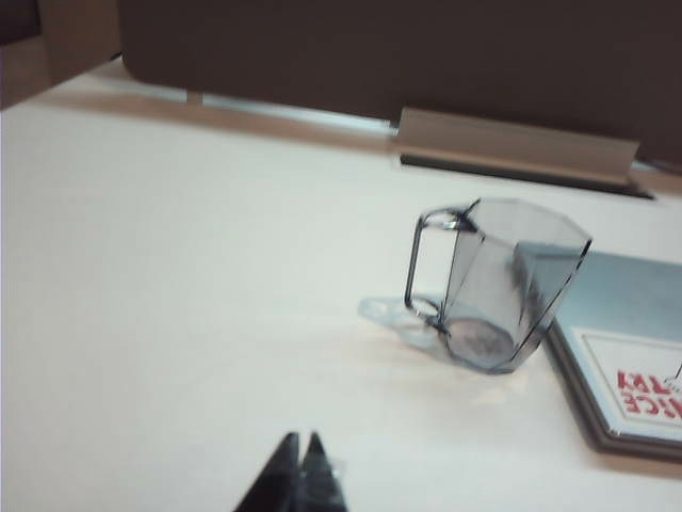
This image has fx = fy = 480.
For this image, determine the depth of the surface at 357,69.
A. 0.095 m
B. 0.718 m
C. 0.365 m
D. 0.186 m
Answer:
B.
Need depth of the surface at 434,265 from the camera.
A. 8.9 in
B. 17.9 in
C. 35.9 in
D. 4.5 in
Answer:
B.
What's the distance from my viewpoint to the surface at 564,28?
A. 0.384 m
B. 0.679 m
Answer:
B.
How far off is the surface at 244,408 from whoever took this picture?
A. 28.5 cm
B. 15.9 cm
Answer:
A.
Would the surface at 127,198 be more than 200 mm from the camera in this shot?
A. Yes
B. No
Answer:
A.
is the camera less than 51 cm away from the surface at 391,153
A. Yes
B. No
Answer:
B.
